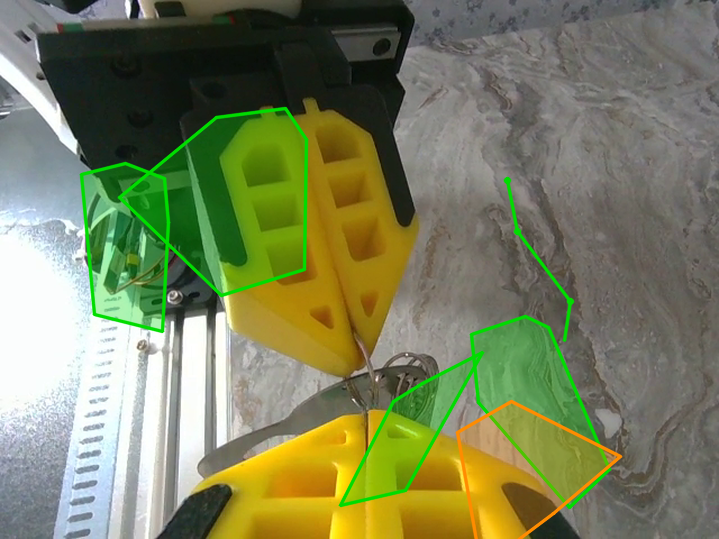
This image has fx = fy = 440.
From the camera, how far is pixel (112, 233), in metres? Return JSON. {"value_m": 0.466}
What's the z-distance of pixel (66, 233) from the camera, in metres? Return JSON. {"value_m": 0.464}
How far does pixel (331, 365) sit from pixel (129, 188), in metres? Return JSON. {"value_m": 0.091}
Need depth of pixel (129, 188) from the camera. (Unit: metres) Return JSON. {"value_m": 0.142}
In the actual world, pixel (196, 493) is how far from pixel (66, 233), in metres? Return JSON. {"value_m": 0.500}
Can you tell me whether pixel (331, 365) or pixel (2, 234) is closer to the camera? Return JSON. {"value": "pixel (331, 365)"}
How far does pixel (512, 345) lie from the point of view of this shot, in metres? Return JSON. {"value_m": 0.371}
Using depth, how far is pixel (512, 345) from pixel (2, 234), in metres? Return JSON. {"value_m": 0.533}
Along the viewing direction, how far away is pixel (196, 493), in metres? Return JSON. {"value_m": 0.063}
